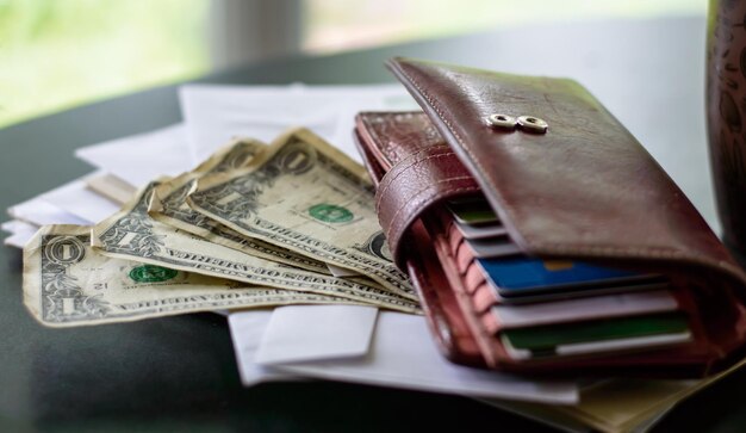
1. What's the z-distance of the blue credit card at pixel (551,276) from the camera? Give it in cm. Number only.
61
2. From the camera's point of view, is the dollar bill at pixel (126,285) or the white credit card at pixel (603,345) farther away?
dollar bill
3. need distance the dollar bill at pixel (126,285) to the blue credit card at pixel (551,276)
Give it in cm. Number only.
22
